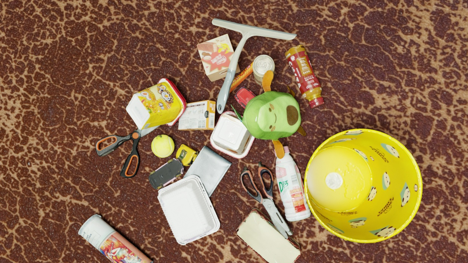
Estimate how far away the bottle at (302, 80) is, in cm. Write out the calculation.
Edges: (292, 47), (318, 106)
Real span ≈ 17.8 cm
Apparent span = √((318 - 292)² + (106 - 47)²) = 64 px
Focal length ≈ 340 px
Depth = focal length · real span / apparent span = 340 · 17.8 / 64 = 94.6 cm
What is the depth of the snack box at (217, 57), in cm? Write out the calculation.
Edges: (211, 39), (225, 77)
Real span ≈ 11.4 cm
Apparent span = √((225 - 211)² + (77 - 39)²) = 40 px
Depth = focal length · real span / apparent span = 340 · 11.4 / 40 = 96.9 cm
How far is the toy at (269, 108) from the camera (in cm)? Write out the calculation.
Edges: (232, 107), (282, 157)
Real span ≈ 18.2 cm
Apparent span = √((282 - 232)² + (157 - 107)²) = 71 px
Depth = focal length · real span / apparent span = 340 · 18.2 / 71 = 87.2 cm
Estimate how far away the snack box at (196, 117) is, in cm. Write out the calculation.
Edges: (179, 118), (215, 118)
Real span ≈ 9.8 cm
Apparent span = 215 - 179 = 36 px
Depth = focal length · real span / apparent span = 340 · 9.8 / 36 = 92.6 cm
